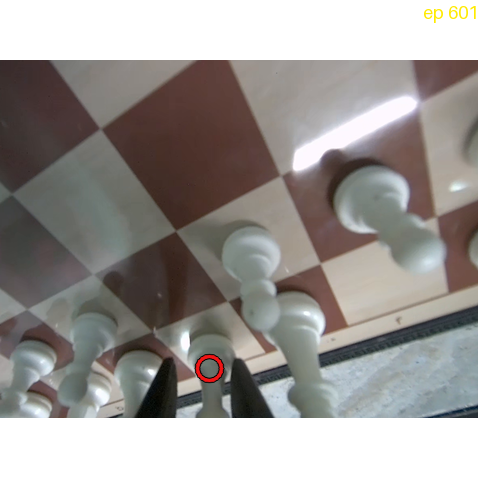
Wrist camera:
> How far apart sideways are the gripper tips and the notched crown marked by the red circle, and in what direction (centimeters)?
Right by 0.3 centimeters.
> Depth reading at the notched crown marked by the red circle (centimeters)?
9.1 centimeters.
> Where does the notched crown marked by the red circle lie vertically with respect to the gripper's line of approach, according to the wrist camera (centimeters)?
Up by 0.4 centimeters.
